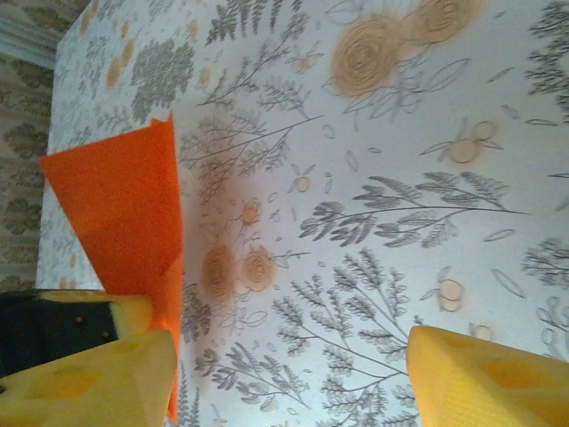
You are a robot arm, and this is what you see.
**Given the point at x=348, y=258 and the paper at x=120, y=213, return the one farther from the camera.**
paper at x=120, y=213

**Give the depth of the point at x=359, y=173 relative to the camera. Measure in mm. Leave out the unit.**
183

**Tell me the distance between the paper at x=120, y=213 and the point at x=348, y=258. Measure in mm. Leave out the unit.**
142

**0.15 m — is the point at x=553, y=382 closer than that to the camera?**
yes

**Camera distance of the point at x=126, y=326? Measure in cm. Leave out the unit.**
20.0

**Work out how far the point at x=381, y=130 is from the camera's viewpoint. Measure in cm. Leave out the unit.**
17.7

